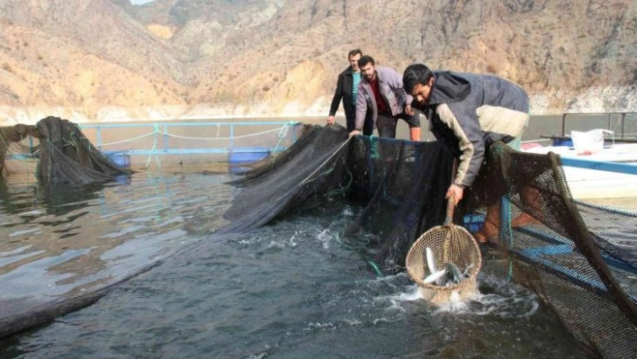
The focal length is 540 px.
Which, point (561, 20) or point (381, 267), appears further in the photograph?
point (561, 20)

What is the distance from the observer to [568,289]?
3.46 metres

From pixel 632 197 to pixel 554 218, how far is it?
714 cm

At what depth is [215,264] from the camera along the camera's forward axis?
5.44 metres

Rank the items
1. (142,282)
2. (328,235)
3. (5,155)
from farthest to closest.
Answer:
(5,155)
(328,235)
(142,282)

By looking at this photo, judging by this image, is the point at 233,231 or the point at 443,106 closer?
the point at 443,106

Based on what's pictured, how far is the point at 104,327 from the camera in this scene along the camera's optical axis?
4.09 metres

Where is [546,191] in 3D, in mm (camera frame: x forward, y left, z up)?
(3434, -1440, -74)

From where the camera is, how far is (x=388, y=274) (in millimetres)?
4879

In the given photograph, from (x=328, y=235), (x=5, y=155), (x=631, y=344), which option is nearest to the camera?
(x=631, y=344)

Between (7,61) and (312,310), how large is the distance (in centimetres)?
7912

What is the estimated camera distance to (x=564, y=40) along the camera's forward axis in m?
64.9

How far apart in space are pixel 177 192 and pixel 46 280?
5.13 meters

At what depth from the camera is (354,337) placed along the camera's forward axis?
3.82 m

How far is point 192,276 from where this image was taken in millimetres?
5129

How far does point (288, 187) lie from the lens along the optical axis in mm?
7297

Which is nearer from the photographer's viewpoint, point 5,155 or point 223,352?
point 223,352

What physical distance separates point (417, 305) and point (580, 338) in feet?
3.93

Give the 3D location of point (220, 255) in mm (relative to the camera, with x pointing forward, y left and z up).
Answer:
(5719, 1027, -795)

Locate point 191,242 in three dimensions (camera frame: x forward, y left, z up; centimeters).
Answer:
(638, 149, -74)

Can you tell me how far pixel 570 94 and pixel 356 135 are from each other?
62.2m

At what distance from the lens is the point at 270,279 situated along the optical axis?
5.04 meters

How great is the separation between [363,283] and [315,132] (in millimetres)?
4196
